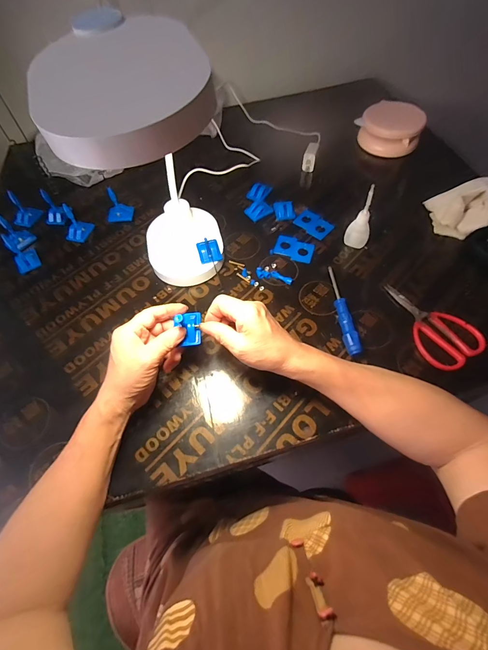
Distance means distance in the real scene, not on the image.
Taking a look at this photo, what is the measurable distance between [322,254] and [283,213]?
110mm

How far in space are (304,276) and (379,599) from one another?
0.38 meters

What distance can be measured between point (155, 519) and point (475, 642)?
403 millimetres

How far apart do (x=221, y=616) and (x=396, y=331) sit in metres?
0.37

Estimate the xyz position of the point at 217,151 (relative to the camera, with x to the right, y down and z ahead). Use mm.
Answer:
(-61, -393, 700)

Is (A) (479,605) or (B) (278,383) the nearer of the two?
(A) (479,605)

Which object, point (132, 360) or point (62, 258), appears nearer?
point (132, 360)

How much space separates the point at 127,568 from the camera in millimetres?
602

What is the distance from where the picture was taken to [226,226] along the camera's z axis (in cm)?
55.5

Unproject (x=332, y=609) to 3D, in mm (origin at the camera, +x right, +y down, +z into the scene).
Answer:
(59, 192, 208)

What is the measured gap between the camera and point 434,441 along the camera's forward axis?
0.31 meters

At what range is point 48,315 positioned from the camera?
469 mm

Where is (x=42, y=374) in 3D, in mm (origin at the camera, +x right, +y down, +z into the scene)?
(-275, 68, 420)

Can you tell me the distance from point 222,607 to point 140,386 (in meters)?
0.20

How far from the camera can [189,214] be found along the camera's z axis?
1.679 feet

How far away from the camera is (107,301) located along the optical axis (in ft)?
1.56

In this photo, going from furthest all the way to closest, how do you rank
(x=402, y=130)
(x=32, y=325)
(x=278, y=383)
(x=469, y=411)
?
(x=402, y=130), (x=32, y=325), (x=278, y=383), (x=469, y=411)

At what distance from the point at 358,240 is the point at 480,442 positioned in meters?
0.32

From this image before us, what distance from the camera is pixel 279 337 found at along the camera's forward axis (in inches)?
13.60

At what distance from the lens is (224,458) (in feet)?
1.18

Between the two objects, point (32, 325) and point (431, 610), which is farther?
point (32, 325)

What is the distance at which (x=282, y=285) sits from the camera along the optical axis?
1.565ft

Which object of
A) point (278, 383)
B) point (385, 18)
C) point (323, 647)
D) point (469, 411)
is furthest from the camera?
point (385, 18)
